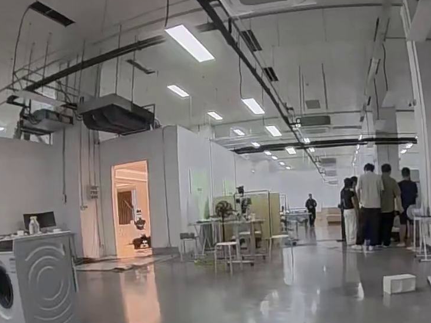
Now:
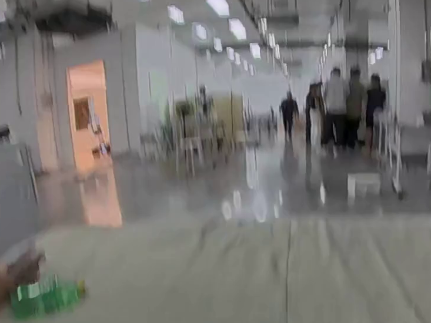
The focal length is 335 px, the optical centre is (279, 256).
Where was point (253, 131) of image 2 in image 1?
[290, 228]
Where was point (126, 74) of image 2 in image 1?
[167, 173]
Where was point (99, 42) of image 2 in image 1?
[142, 140]
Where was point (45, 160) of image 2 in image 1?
[87, 249]
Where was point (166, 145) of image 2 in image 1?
[205, 241]
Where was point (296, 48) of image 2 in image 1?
[329, 146]
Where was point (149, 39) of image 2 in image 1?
[190, 139]
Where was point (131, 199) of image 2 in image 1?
[170, 292]
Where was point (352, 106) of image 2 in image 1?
[385, 200]
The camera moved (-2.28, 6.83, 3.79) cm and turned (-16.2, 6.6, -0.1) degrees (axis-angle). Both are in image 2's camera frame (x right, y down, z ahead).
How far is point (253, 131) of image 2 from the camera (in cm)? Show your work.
In image 1: (290, 228)
Lens distortion: too large to triangulate
Depth by eye ≈ 712.5 cm
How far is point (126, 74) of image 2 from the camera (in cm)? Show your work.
In image 1: (167, 173)
Lens distortion: too large to triangulate
Depth by eye ≈ 592.6 cm
